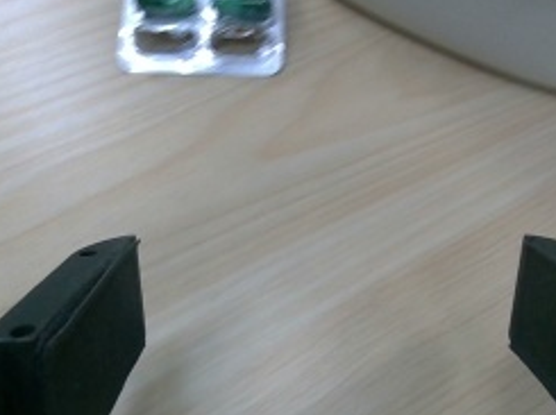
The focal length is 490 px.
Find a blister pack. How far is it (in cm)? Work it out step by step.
Pixel: (203, 14)
Edges: (123, 15), (284, 15)
Apparent size = 284 − 123 = 161 px
True size ≈ 5.8 cm
Distance from the camera = focal length × true size / apparent size = 490 × 5.8 / 161 = 17.7 cm
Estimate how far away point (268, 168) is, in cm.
15.4
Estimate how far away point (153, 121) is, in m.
0.163
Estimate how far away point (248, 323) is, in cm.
12.6
